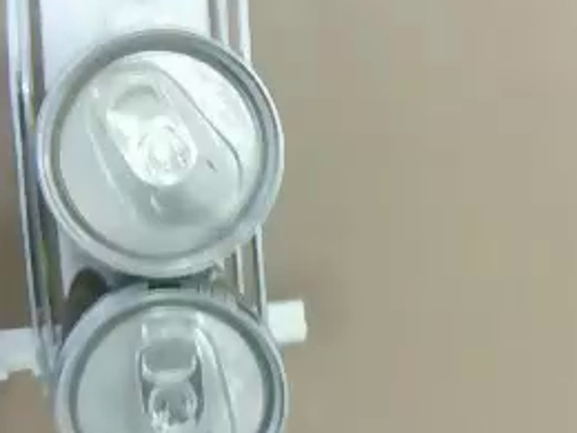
What's the camera's distance to the point at (469, 112)? Answer: 345 mm.
From the viewpoint of this shot, is the point at (211, 121) under 380 mm away? (yes/no) Answer: Yes.
Which one is more distant from the lens: the point at (43, 138) or the point at (36, 274)? Answer: The point at (36, 274).
The point at (187, 389) is how far from the camera? Answer: 179 mm.
